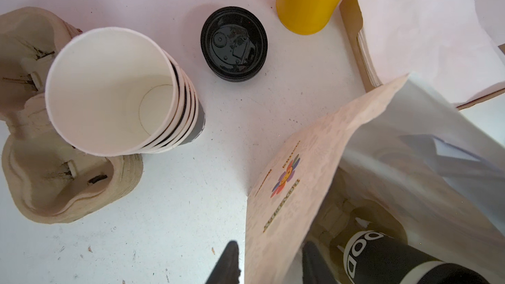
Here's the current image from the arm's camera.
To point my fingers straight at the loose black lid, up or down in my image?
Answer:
up
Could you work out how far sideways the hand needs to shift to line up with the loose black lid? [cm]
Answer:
left by 5.1
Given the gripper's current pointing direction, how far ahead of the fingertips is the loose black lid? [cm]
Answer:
28.1
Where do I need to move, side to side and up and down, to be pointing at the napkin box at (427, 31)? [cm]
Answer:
right by 23.8, up by 5.2
